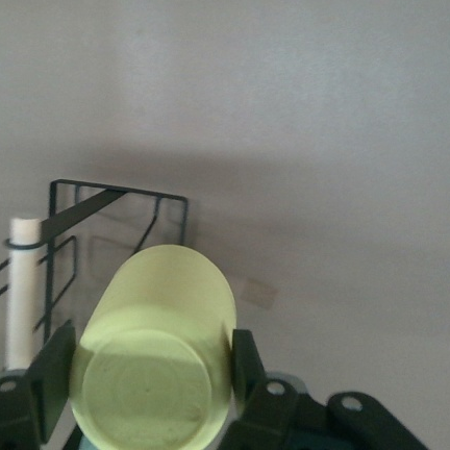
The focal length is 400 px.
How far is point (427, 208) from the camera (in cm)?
33.8
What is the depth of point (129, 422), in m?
0.131
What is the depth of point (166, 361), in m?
0.129
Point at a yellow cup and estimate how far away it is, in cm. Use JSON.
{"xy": [165, 300], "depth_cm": 14.2}
